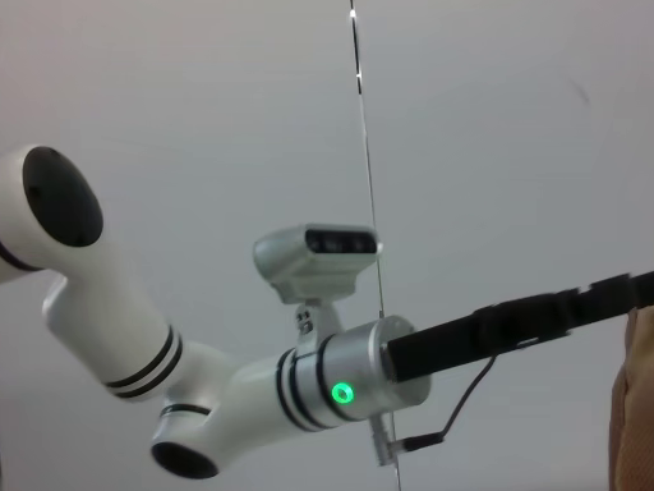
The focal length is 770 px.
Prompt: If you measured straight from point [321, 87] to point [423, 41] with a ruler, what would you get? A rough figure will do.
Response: approx. 120 mm

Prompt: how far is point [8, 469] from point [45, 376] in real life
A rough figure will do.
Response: approx. 101 mm

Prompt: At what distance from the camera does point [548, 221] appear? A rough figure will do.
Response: approx. 832 mm

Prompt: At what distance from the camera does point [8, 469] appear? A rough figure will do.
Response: approx. 806 mm

